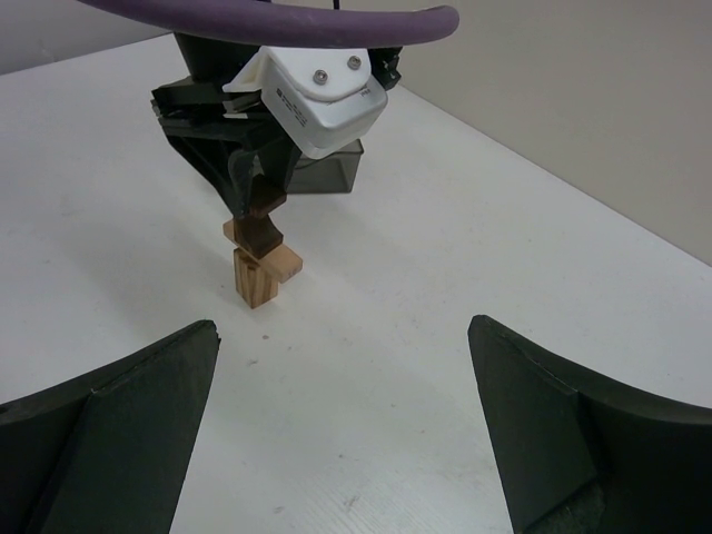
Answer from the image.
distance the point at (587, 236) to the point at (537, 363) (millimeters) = 543
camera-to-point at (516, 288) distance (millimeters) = 491
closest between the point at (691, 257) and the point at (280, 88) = point at (280, 88)
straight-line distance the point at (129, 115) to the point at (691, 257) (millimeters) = 764
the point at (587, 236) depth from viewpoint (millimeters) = 571
